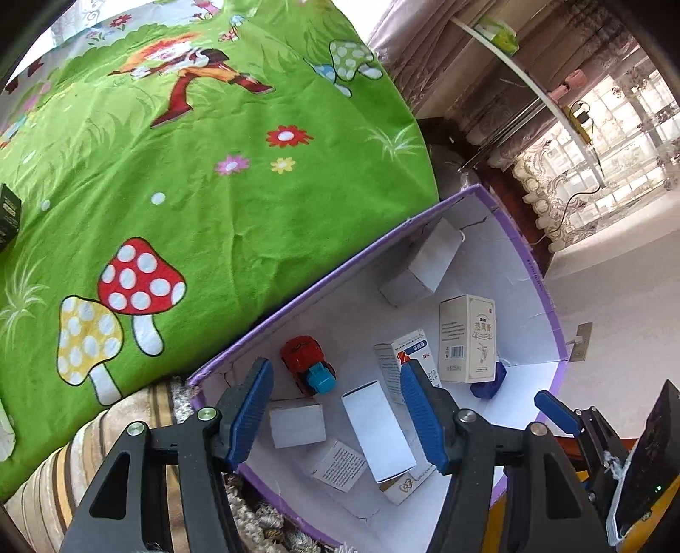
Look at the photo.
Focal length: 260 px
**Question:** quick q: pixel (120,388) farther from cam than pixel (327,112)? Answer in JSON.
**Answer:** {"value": false}

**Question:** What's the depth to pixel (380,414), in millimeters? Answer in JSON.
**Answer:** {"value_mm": 199}

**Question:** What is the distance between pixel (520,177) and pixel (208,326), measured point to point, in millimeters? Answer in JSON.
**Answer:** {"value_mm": 1705}

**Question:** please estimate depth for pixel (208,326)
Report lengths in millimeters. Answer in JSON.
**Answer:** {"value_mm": 132}

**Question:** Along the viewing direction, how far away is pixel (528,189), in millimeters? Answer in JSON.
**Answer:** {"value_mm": 1138}

